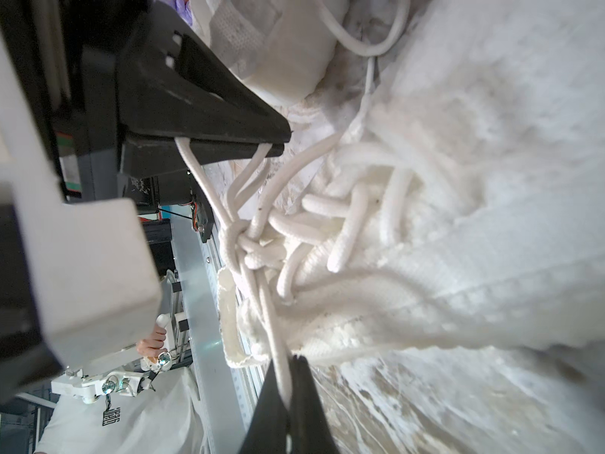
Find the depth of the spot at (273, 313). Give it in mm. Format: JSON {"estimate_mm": 93}
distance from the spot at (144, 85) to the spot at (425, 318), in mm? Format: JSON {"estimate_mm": 112}
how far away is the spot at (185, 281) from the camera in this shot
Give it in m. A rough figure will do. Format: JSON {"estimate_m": 0.69}
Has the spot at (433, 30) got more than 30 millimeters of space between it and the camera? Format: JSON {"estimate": true}
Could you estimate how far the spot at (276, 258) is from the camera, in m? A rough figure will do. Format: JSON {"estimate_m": 0.09}
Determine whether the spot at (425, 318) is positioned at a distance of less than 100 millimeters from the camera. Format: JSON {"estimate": true}
